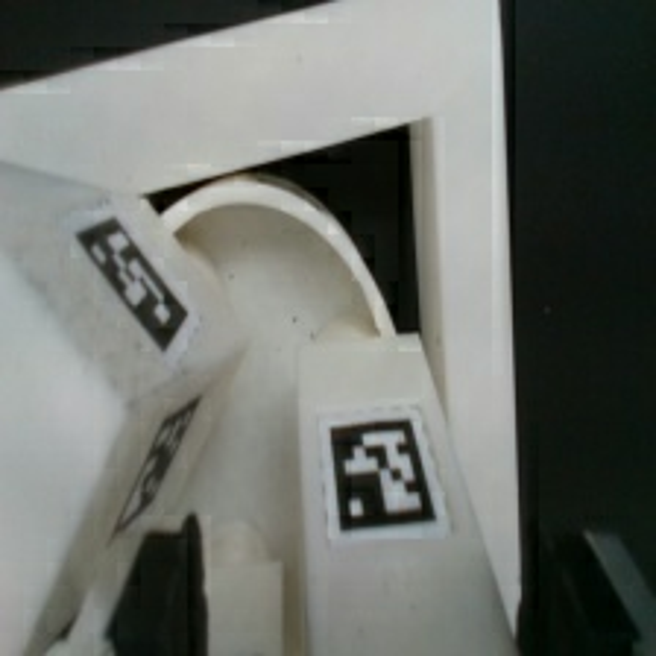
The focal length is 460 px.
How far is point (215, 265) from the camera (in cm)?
14.5
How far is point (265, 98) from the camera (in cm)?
12.4
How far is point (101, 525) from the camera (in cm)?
7.9
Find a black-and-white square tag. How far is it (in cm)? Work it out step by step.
Location: (379, 467)
Endpoints: (323, 479), (434, 470)
Apparent span = √((434 - 323)² + (479 - 470)²) = 111 px
True span ≈ 2.4 cm
Distance = focal length × true span / apparent span = 460 × 2.4 / 111 = 9.9 cm
